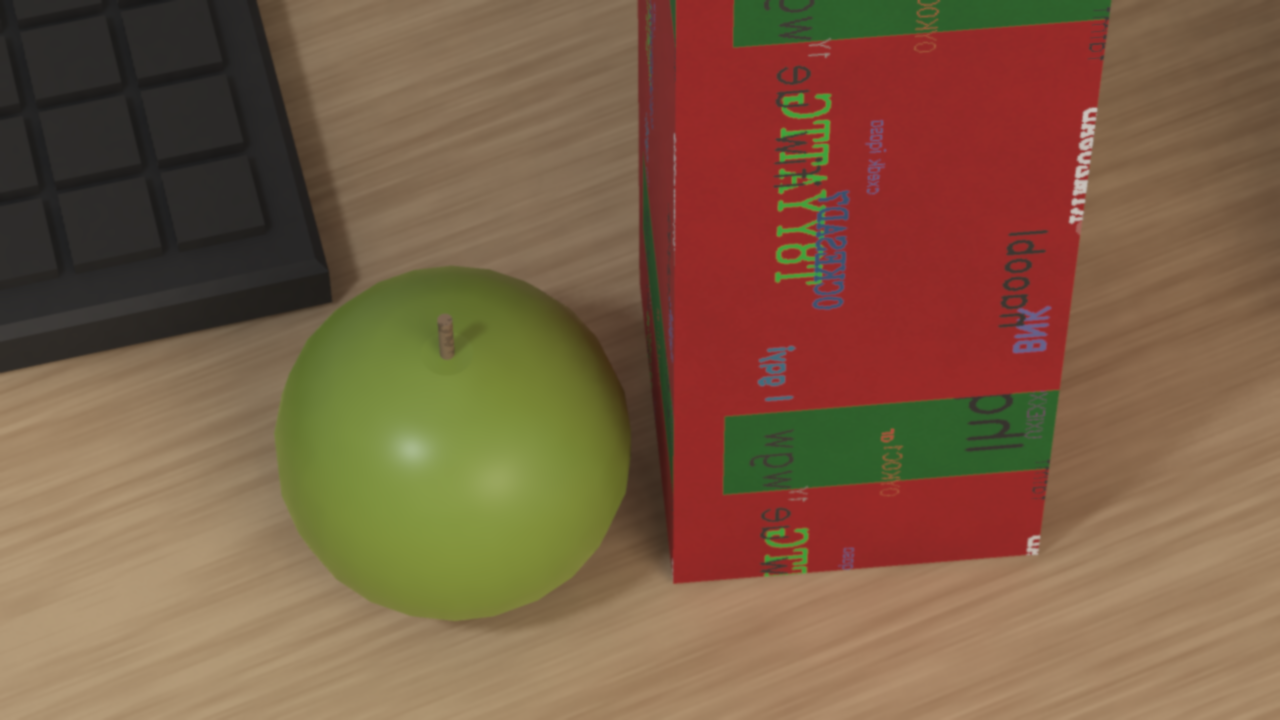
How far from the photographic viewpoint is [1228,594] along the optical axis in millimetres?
819

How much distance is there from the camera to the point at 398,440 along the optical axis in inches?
30.49

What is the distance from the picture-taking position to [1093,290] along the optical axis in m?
0.854

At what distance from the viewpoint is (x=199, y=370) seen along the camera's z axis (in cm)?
84.5

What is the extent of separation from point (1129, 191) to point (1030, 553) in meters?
0.082

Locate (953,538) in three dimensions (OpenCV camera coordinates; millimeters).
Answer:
(55, 31, 815)

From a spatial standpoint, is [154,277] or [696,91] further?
[154,277]

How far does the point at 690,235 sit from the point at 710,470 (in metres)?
0.070

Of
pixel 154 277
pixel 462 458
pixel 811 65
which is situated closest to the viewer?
pixel 811 65

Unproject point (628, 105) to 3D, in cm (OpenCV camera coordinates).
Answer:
(-0.2, -4.8, 87.7)

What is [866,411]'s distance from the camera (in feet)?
2.551

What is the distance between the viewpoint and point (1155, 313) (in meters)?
0.851

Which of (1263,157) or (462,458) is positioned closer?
(462,458)

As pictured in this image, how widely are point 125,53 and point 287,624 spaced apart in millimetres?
120

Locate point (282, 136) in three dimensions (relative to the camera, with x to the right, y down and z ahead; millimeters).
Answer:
(-66, -41, 856)

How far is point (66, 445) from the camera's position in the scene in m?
0.836

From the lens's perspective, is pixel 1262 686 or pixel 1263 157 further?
pixel 1263 157

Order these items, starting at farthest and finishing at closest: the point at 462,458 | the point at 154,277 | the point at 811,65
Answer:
1. the point at 154,277
2. the point at 462,458
3. the point at 811,65

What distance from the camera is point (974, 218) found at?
0.733m

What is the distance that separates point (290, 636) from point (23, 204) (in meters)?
0.096

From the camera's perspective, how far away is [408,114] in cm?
87.6

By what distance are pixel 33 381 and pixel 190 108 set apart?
5.8 centimetres

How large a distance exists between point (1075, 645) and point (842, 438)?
2.47 inches
